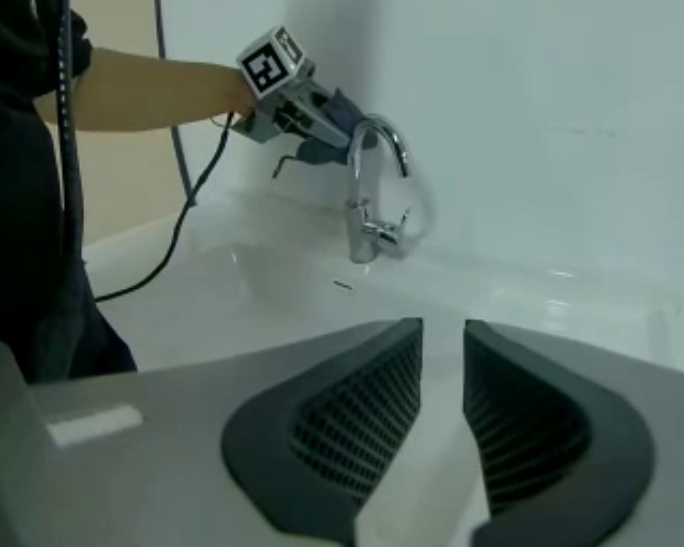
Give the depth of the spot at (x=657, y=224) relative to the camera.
30 centimetres
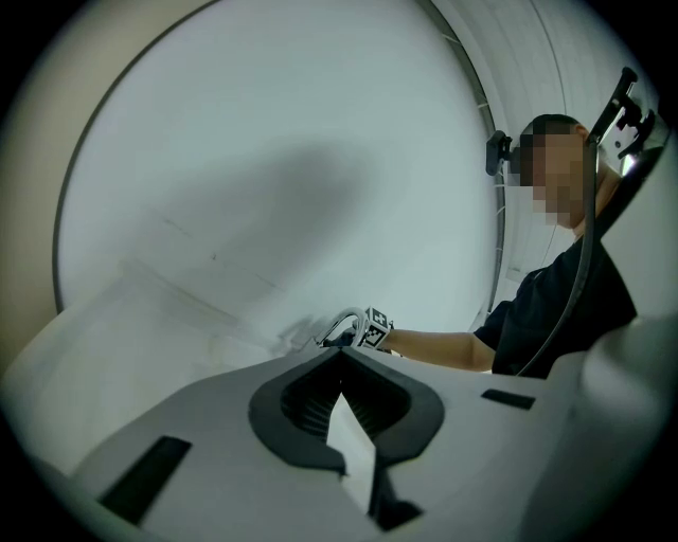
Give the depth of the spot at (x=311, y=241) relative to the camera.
41 centimetres
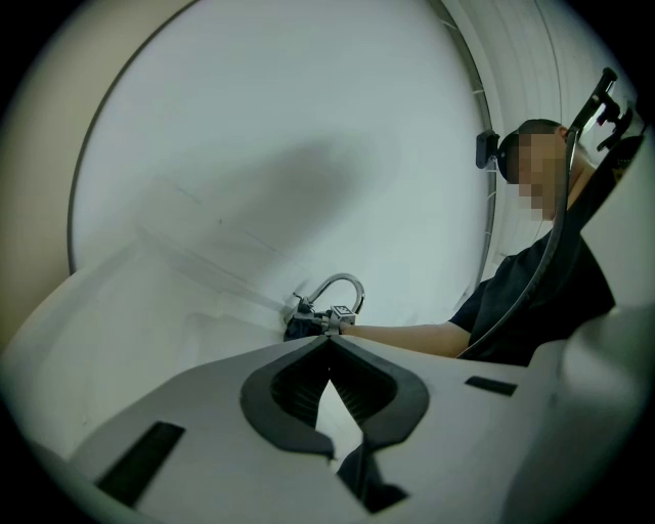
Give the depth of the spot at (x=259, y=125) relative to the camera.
28 centimetres
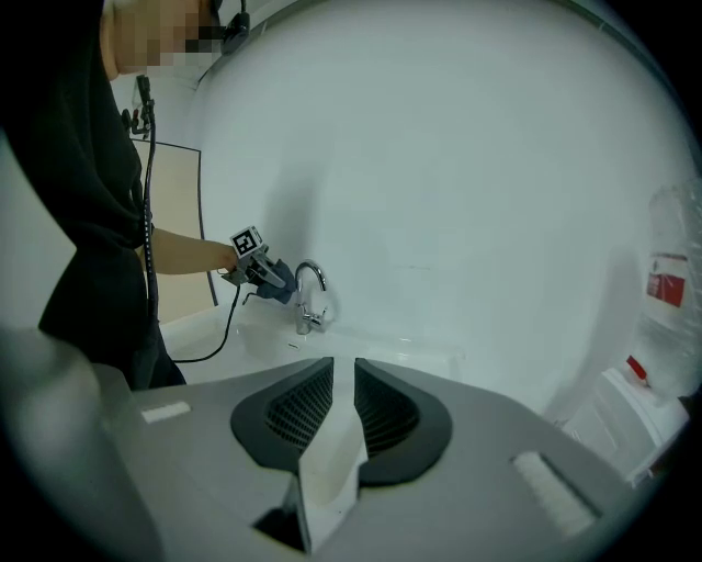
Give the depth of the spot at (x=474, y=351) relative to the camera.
40 centimetres
